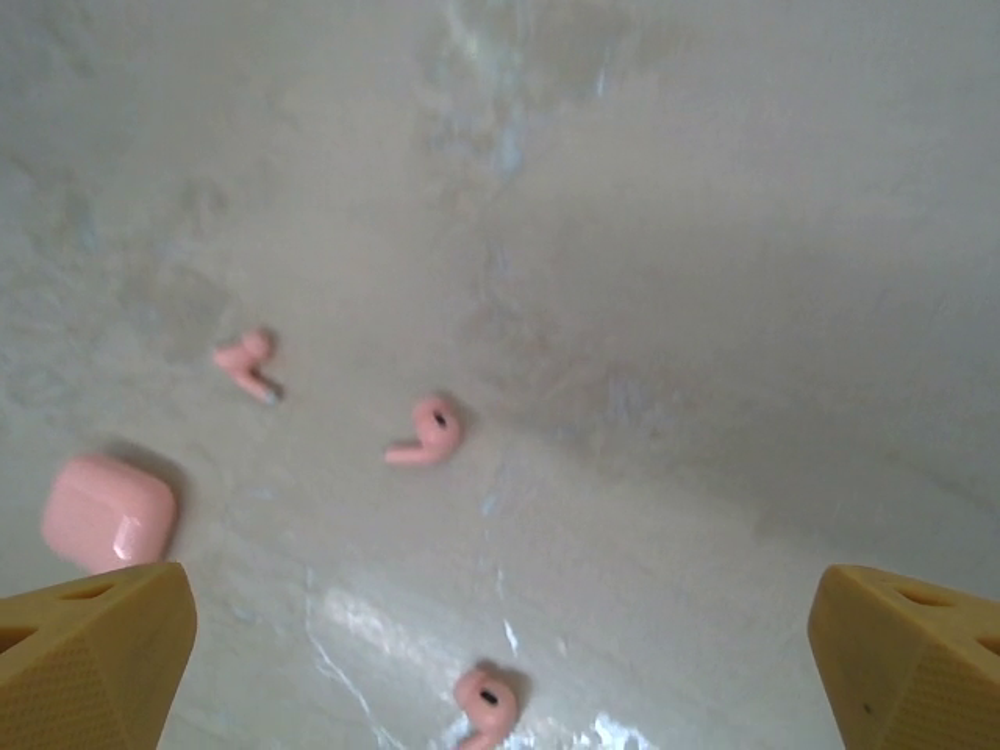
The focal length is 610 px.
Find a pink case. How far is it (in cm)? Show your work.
Position in the image: (110, 519)
Endpoints: (87, 569), (130, 467)
Span in pixels = sqrt((130 - 87)^2 + (569 - 467)^2) = 111 px
Physical span ≈ 4.3 cm
Depth = focal length * physical span / span in pixels = 610 * 4.3 / 111 = 23.6 cm
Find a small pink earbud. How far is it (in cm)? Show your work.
Position in the image: (435, 421)
Endpoints: (412, 465), (450, 405)
Span in pixels = sqrt((450 - 412)^2 + (465 - 405)^2) = 71 px
Physical span ≈ 2.6 cm
Depth = focal length * physical span / span in pixels = 610 * 2.6 / 71 = 22.3 cm
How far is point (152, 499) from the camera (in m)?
0.248
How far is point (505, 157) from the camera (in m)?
0.238
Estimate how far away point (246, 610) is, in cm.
24.0
